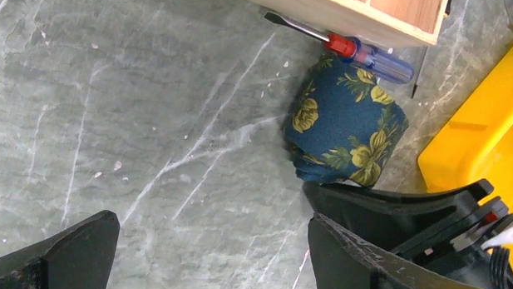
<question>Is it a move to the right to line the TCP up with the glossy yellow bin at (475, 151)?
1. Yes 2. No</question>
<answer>1</answer>
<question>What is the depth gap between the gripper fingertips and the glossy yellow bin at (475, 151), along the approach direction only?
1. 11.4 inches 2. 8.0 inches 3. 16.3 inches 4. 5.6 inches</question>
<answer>4</answer>
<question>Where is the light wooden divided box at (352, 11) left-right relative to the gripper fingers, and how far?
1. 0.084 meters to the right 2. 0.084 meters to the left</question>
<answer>1</answer>
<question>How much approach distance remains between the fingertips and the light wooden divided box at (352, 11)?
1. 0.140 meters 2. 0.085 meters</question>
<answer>1</answer>
